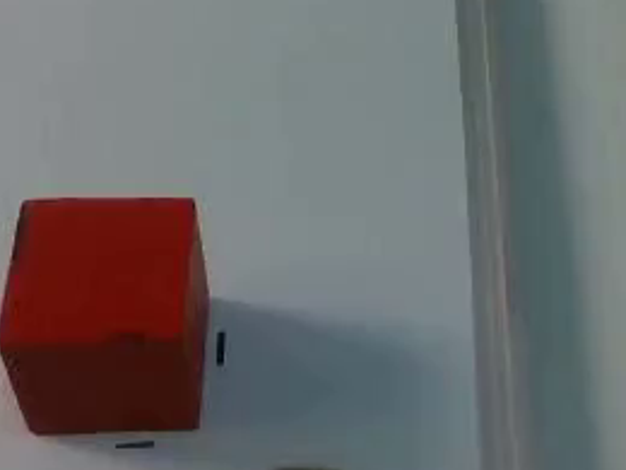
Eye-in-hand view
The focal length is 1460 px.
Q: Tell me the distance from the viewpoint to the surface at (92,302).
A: Around 39.8 centimetres.
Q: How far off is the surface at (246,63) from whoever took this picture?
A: Around 53.1 centimetres.
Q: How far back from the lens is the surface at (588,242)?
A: Around 48.2 centimetres.
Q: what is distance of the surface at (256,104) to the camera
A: Around 51.8 centimetres.
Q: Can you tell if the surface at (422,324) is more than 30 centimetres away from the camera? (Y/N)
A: Y.
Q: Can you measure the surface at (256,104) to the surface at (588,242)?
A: Around 12.7 centimetres.
